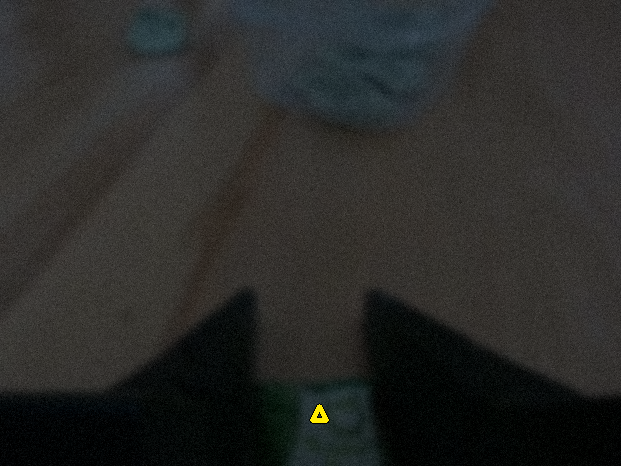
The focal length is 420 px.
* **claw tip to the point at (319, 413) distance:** 0.033 metres
